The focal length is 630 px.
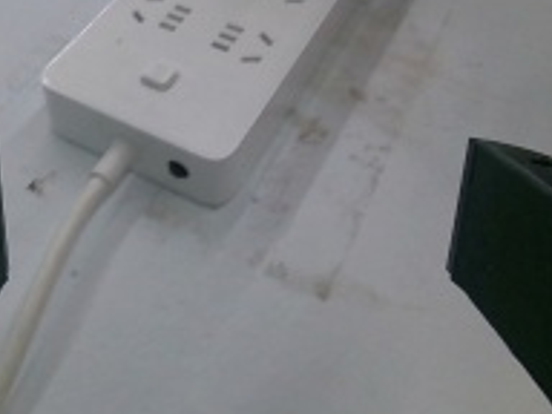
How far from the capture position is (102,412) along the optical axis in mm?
197

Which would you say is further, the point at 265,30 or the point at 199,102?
the point at 265,30

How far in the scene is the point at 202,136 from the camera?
226mm

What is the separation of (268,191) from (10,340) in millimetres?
112

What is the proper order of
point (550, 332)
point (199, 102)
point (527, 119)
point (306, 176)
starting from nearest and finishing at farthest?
point (550, 332), point (199, 102), point (306, 176), point (527, 119)

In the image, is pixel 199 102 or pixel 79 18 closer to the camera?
pixel 199 102

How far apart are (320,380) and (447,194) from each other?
94 millimetres

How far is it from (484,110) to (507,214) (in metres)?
0.200

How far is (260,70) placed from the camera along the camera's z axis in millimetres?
248

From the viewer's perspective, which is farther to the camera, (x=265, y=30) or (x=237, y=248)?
(x=265, y=30)

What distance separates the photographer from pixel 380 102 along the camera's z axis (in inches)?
11.22

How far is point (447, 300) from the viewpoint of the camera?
0.770 ft

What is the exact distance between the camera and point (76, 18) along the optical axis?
0.298 m

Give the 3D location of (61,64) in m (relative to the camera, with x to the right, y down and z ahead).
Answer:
(-0.086, -0.057, 0.239)

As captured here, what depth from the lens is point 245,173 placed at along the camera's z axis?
250 mm

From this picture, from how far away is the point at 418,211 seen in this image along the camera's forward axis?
25.5cm

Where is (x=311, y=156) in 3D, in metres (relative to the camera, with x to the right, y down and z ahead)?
(0.014, -0.021, 0.264)

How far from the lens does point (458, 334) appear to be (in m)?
0.228

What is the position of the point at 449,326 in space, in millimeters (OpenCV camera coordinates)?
(58, 41, 229)

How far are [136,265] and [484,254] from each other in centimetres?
14.7

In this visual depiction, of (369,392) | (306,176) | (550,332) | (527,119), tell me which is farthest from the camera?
(527,119)

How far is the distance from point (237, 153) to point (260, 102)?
2.4 cm

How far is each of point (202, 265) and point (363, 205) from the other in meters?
0.068
